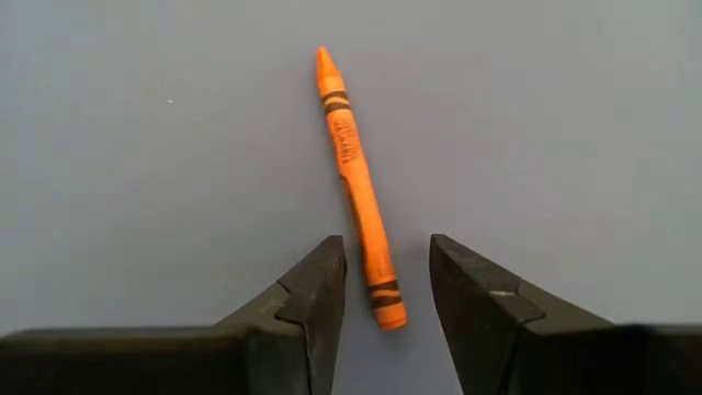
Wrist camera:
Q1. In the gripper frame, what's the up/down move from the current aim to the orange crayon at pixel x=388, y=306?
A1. Down by 0.6 centimeters.

